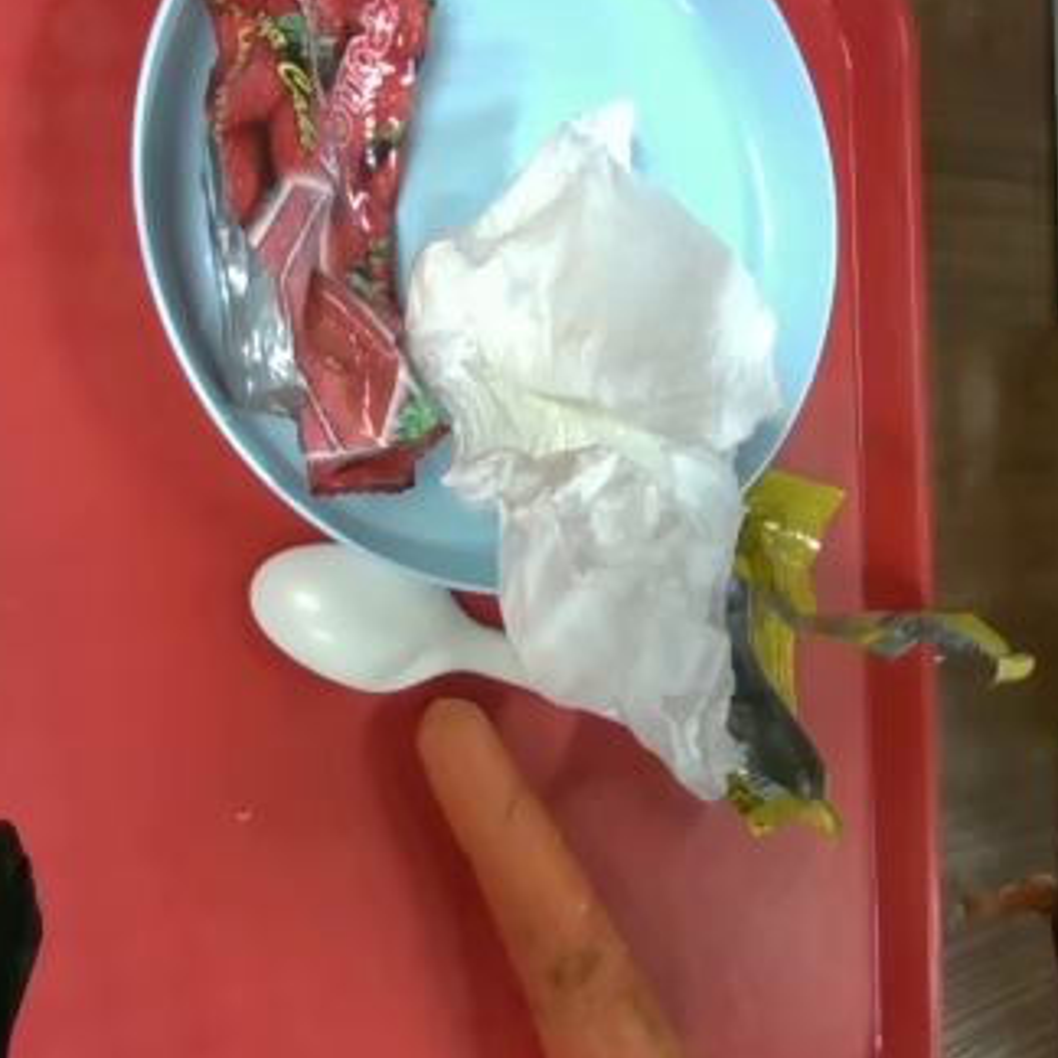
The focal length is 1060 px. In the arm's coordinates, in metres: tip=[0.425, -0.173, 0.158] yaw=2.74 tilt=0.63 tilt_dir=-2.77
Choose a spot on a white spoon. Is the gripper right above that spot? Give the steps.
White spoon: pixel (364, 625)
Where the gripper would land: (212, 625)
Gap right in the image ≈ 0.033 m
Gap up in the image ≈ -0.001 m
Image right, in the arm's axes = (cos(yaw), sin(yaw)) = (cos(2.74), sin(2.74)) = (-0.920, 0.391)
Image up, in the arm's axes = (-sin(yaw), cos(yaw)) = (-0.391, -0.920)
Move = gap right · image right + gap up · image up = 0.033 · (-0.920, 0.391) + (-0.001) · (-0.391, -0.920) = (-0.030, 0.014) m
Goal = tip + move = (0.425, -0.173) + (-0.030, 0.014) = (0.395, -0.159) m
Distance to move = √((-0.030)² + 0.014²) = 0.033 m
Lined up (within 0.02 m)? 0.033 ≥ 0.02, so no
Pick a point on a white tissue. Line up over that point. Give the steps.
White tissue: pixel (589, 308)
Where the gripper would land: (212, 625)
Gap right in the image ≈ 0.070 m
Gap up in the image ≈ 0.071 m
Image right, in the arm's axes = (cos(yaw), sin(yaw)) = (cos(2.74), sin(2.74)) = (-0.920, 0.391)
Image up, in the arm's axes = (-sin(yaw), cos(yaw)) = (-0.391, -0.920)
Move = gap right · image right + gap up · image up = 0.070 · (-0.920, 0.391) + 0.071 · (-0.391, -0.920) = (-0.092, -0.038) m
Goal = tip + move = (0.425, -0.173) + (-0.092, -0.038) = (0.333, -0.211) m
Distance to move = √((-0.092)² + (-0.038)²) = 0.100 m
Lined up before the move (within 0.02 m)? 0.100 ≥ 0.02, so no
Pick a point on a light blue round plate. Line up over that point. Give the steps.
Light blue round plate: pixel (602, 4)
Where the gripper would land: (212, 625)
Gap right in the image ≈ 0.096 m
Gap up in the image ≈ 0.158 m
Image right, in the arm's axes = (cos(yaw), sin(yaw)) = (cos(2.74), sin(2.74)) = (-0.920, 0.391)
Image up, in the arm's axes = (-sin(yaw), cos(yaw)) = (-0.391, -0.920)
Move = gap right · image right + gap up · image up = 0.096 · (-0.920, 0.391) + 0.158 · (-0.391, -0.920) = (-0.150, -0.108) m
Goal = tip + move = (0.425, -0.173) + (-0.150, -0.108) = (0.275, -0.281) m
Distance to move = √((-0.150)² + (-0.108)²) = 0.185 m
Lined up before the move (within 0.02 m)? 0.185 ≥ 0.02, so no
